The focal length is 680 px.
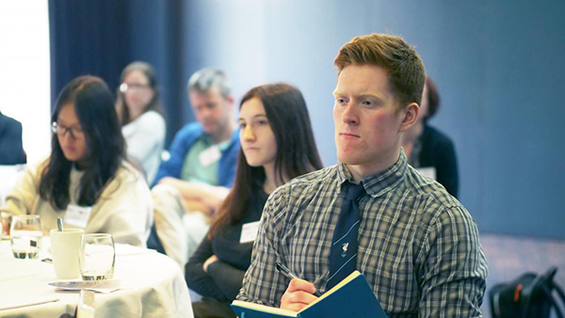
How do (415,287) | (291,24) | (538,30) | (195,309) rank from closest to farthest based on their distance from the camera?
(415,287)
(195,309)
(538,30)
(291,24)

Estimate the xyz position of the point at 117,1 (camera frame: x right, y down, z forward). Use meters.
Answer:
(-2.00, -1.91, 8.25)

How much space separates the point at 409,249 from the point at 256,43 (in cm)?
707

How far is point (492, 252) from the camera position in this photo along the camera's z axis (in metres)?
6.39

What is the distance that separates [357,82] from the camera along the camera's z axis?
1661 millimetres

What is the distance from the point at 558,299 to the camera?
15.2ft

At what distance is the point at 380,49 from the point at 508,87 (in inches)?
235

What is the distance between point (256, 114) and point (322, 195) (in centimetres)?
108

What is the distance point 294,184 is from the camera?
6.03ft

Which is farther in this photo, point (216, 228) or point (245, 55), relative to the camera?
point (245, 55)

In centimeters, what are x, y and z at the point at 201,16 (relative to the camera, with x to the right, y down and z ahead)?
(-107, -187, 890)

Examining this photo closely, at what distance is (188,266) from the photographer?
2.94 meters

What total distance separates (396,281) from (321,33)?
6631 millimetres

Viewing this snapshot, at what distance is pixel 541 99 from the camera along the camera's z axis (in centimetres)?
702

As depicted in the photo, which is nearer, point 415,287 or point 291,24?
point 415,287

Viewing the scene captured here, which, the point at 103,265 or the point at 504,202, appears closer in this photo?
the point at 103,265

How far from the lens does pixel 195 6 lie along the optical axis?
8.94m

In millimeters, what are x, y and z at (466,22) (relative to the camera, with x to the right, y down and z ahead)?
(1981, -1475, 7320)

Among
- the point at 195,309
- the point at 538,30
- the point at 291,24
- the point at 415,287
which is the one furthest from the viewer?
the point at 291,24

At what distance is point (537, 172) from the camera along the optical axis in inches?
280

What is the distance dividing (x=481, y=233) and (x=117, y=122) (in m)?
5.37

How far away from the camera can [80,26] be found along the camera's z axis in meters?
7.80

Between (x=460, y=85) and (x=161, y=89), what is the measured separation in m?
3.70
